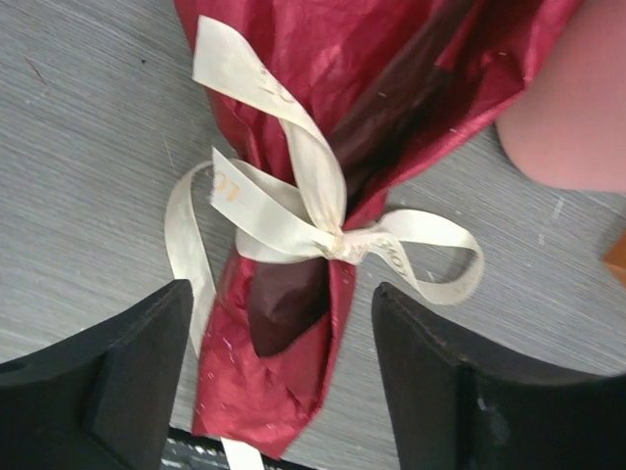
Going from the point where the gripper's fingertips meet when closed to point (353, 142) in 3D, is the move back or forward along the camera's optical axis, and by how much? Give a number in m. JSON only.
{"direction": "forward", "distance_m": 0.074}

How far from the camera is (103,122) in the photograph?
24.3 cm

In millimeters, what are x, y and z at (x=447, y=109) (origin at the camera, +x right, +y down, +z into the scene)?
(70, -66, 228)

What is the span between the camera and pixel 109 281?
0.860 ft

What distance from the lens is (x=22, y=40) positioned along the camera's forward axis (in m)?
0.224

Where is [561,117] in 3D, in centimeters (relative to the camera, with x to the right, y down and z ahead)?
(13.9, -6.6, 24.4)

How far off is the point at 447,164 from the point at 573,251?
136mm

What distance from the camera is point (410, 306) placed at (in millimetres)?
118

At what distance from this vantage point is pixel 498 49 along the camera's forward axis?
0.698 ft

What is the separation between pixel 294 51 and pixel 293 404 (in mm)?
209

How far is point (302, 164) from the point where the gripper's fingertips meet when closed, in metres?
0.062

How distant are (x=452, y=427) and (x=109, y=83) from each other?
0.249 metres

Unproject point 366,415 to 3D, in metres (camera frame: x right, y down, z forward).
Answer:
(0.041, 0.141, 0.332)

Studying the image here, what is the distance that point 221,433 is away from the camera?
267mm

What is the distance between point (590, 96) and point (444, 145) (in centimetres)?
8.3

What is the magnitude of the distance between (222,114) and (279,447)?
0.218 meters

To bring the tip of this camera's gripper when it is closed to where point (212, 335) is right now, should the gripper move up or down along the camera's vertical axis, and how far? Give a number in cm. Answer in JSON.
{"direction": "down", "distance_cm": 4.1}

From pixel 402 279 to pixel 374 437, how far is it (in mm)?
132

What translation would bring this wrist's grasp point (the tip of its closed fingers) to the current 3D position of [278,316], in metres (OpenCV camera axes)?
(-0.007, 0.026, 0.087)

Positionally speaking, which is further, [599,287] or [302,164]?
[599,287]

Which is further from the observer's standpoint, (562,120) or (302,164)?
(562,120)

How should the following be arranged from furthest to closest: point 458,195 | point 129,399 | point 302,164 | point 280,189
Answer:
point 458,195, point 280,189, point 302,164, point 129,399

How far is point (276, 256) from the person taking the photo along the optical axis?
223 millimetres

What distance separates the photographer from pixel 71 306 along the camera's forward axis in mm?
259

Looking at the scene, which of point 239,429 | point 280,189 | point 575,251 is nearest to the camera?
point 280,189

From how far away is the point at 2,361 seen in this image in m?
0.256
